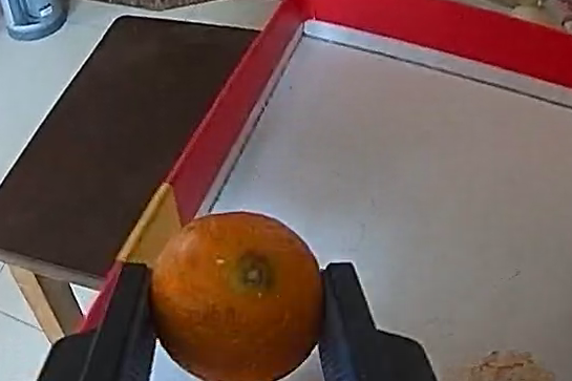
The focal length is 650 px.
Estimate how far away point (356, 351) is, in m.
0.092
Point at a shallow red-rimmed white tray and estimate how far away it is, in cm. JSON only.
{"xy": [446, 147], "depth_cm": 19.9}
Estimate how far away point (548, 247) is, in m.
0.171
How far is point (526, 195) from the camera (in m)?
0.184
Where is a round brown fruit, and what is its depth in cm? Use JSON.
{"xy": [236, 284], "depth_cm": 10.8}
